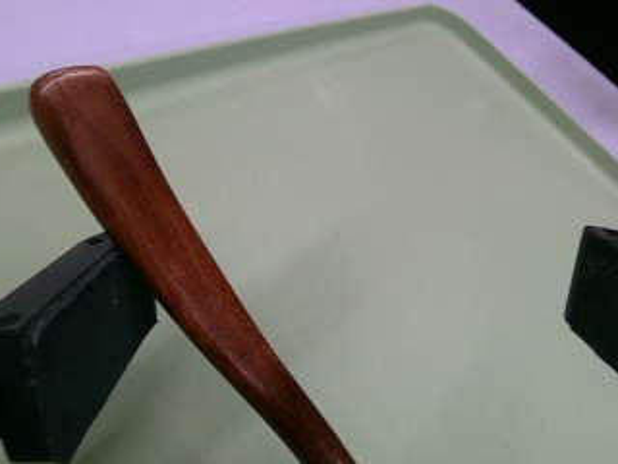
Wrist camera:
measured depth of pixel (151, 29): 19 centimetres
pixel (522, 97) camera distance: 31 centimetres
Distance (pixel (68, 211), pixel (58, 138)): 7 centimetres
camera-to-pixel (58, 138) distance: 6 centimetres
measured depth of pixel (367, 364): 14 centimetres
pixel (159, 279) camera range: 7 centimetres
pixel (190, 66) z distance from camera: 17 centimetres
